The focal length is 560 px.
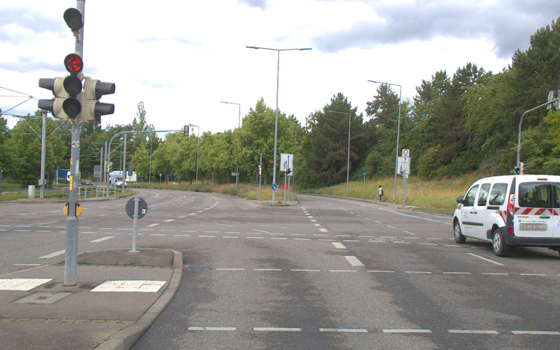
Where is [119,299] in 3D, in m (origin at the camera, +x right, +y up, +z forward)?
(-2.05, -1.51, 7.29)

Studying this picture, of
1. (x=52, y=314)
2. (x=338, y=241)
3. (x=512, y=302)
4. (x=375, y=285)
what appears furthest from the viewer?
(x=338, y=241)

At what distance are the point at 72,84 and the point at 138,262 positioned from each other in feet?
12.2

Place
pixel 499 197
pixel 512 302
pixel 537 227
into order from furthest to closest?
pixel 499 197
pixel 537 227
pixel 512 302

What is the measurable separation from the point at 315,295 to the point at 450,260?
5.10 metres

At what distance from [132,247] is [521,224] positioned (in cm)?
858

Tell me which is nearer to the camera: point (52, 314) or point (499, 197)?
point (52, 314)

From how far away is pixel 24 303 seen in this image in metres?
7.07

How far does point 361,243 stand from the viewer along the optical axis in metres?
15.1

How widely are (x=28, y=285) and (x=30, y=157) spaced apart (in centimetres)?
7627

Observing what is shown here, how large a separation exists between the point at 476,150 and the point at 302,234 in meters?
56.0

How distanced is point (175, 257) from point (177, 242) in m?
3.69

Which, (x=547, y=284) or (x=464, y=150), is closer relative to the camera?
(x=547, y=284)

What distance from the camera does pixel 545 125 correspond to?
2204 inches

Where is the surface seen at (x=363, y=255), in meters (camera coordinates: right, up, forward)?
(1.82, -1.68, 12.20)

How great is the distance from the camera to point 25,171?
77.3 metres

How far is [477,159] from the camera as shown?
65.6 m

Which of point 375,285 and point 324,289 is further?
point 375,285

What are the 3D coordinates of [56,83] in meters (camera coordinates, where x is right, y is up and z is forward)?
(-3.08, 1.20, 7.93)

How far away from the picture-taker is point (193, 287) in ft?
27.4

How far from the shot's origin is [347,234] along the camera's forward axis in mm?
18099

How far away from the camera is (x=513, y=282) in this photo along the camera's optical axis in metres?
9.06

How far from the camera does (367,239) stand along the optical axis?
16.1 m
